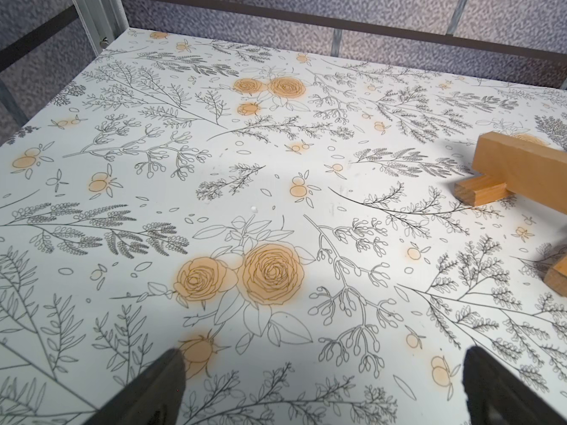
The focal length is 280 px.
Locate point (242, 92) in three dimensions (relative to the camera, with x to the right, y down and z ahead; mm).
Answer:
(-40, -116, 296)

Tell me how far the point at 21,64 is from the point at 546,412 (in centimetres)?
44.4

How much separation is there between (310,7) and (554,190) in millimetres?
324

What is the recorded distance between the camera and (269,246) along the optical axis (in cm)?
19.3

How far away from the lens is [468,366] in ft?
0.277

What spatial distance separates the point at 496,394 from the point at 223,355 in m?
0.123

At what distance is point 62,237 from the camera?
0.641 ft

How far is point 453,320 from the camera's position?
0.164 metres

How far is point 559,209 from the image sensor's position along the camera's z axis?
18.0 centimetres

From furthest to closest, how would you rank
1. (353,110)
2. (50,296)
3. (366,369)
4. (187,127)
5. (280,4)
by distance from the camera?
(280,4) > (353,110) > (187,127) > (50,296) > (366,369)

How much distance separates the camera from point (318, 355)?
0.155m

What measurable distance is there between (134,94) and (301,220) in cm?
20.2

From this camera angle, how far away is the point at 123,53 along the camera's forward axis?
0.326 m

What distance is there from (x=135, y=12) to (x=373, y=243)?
405 mm

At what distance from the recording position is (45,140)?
0.244 metres

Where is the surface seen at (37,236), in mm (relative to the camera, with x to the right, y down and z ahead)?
(-146, 12, 196)

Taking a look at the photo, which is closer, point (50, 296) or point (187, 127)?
point (50, 296)

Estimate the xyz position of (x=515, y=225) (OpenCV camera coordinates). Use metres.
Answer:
(0.185, 0.010, 0.206)

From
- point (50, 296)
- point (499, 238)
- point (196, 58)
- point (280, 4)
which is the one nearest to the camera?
point (50, 296)

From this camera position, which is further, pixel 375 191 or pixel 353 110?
pixel 353 110

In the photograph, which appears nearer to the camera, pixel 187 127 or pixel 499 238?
pixel 499 238

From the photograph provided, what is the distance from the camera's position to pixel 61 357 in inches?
6.15

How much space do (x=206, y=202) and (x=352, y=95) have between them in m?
0.196
